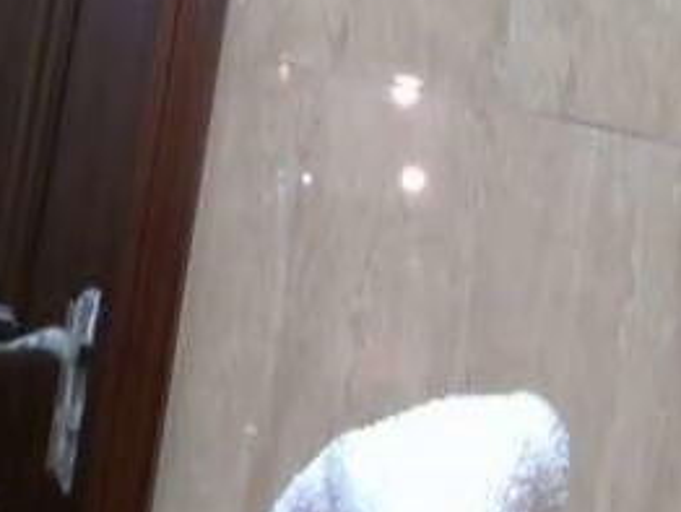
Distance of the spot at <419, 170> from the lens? I'd say 739 millimetres.
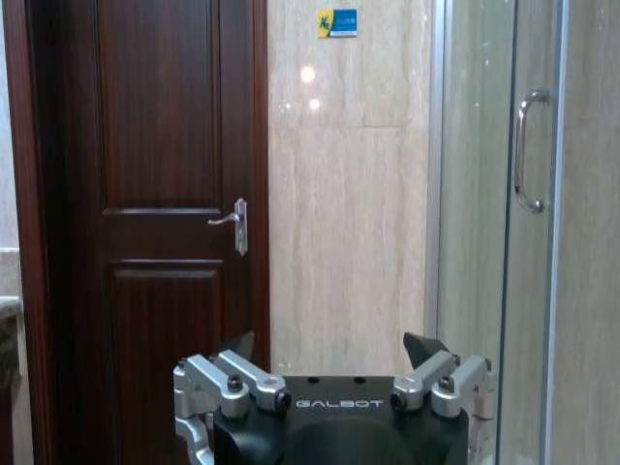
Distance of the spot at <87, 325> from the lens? I'd say 1167 millimetres.
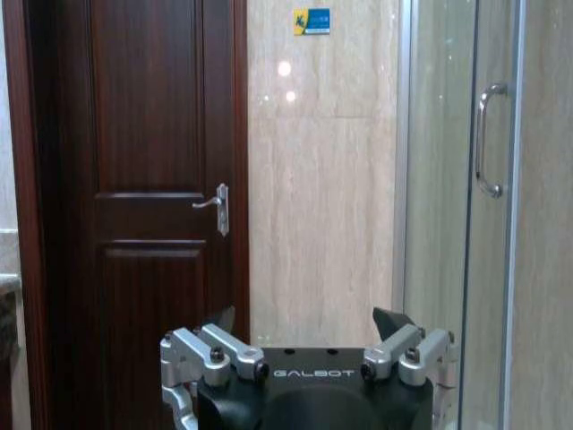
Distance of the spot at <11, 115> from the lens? I'd say 1005 millimetres.
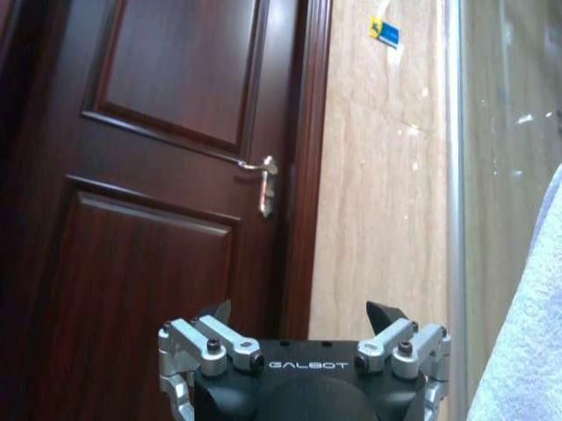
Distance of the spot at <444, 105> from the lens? I'd say 1063 millimetres.
